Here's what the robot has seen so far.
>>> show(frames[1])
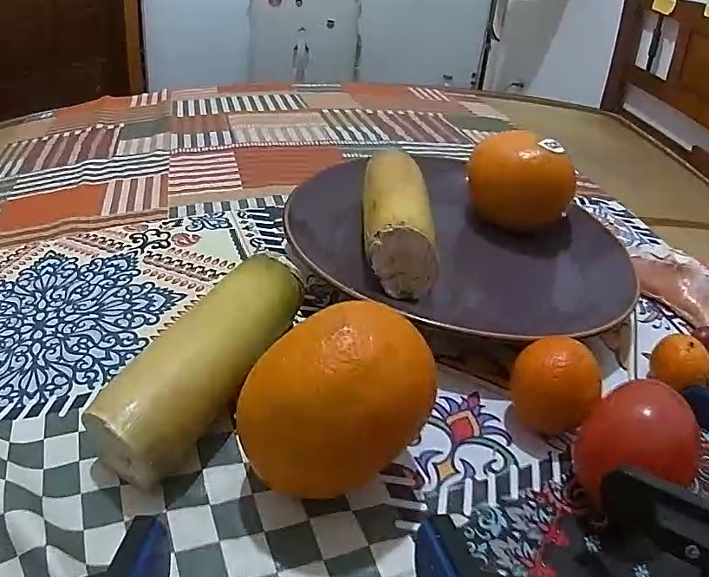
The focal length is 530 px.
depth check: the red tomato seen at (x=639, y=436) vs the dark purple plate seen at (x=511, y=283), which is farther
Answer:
It would be the dark purple plate.
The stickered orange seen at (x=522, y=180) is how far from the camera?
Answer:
28.9 cm from the camera.
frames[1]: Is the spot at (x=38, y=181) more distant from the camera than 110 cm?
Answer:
No
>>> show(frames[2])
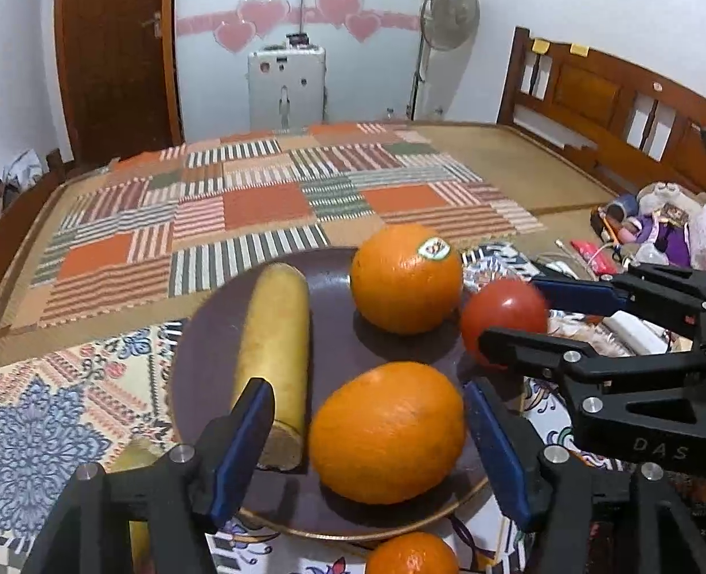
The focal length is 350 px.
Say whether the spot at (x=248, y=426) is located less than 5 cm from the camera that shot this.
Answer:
No
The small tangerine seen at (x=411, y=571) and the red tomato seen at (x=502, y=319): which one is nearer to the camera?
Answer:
That would be the small tangerine.
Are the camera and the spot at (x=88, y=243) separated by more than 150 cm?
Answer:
No
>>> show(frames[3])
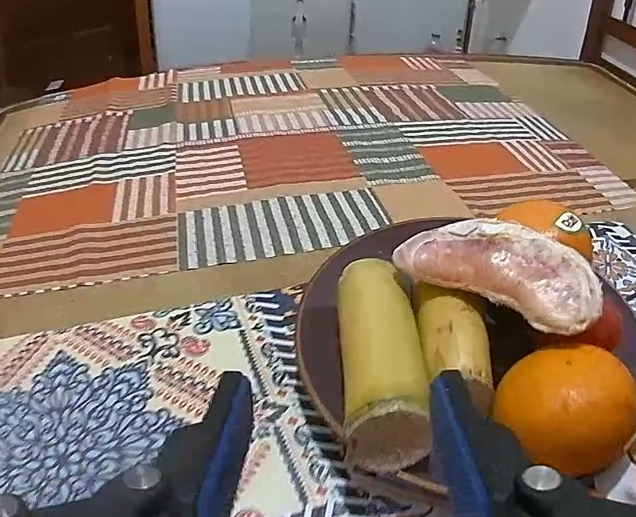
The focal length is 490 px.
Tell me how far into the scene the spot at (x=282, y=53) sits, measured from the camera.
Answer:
Somewhere near 167.6 cm.
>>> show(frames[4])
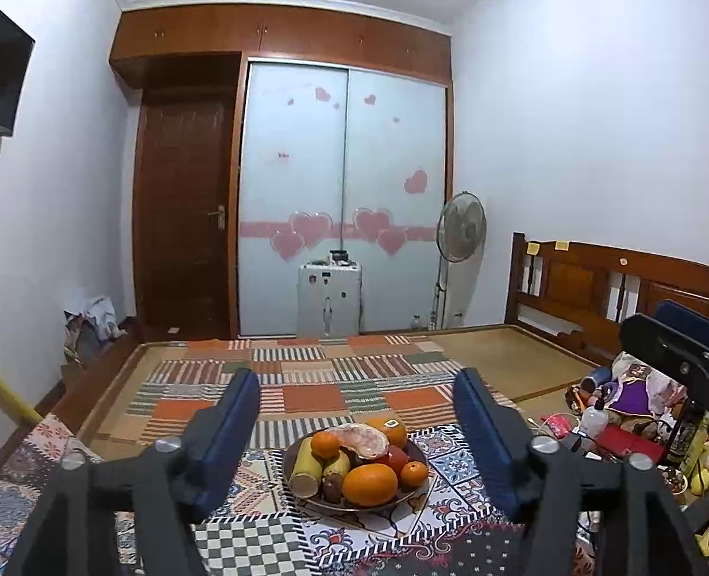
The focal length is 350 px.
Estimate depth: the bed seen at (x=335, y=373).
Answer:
122.7 cm or so.
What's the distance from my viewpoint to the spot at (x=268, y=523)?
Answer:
That's 34.1 cm.
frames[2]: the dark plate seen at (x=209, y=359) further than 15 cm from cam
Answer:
Yes
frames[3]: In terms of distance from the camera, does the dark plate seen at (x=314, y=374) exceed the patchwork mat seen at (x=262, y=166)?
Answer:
No
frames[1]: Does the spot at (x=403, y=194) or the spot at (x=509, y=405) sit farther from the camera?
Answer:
I'd go with the spot at (x=403, y=194).
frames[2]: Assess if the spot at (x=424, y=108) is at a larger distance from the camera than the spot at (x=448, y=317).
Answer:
Yes
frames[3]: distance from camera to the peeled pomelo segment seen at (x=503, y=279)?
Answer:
21.7 cm or so.
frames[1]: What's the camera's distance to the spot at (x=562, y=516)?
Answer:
Its depth is about 16.7 cm.
